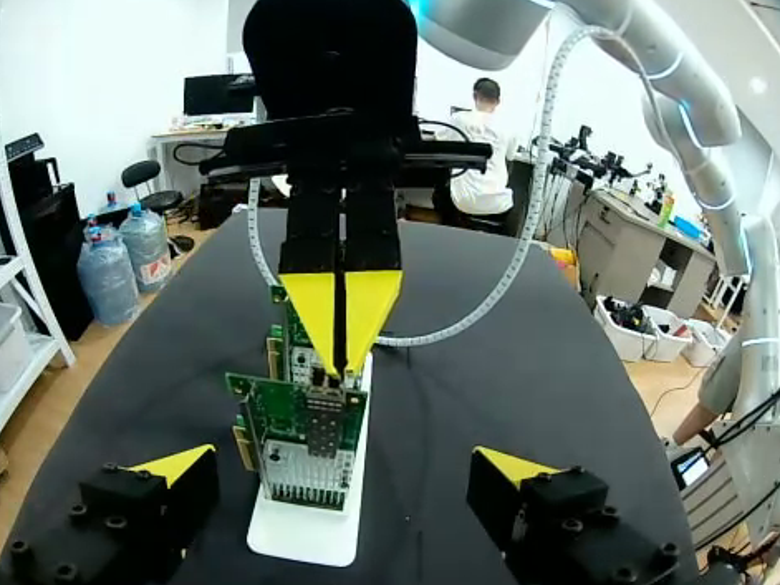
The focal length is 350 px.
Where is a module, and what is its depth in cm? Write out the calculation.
Pixel: (302, 415)
Edges: (227, 382), (365, 412)
Span in the image = √((365 - 227)² + (412 - 382)²) = 141 px
Actual span ≈ 6.5 cm
Distance from the camera = focal length × actual span / span in the image = 350 × 6.5 / 141 = 16.1 cm
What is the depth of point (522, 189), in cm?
233.1
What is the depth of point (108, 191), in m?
1.75
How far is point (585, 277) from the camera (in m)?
1.74
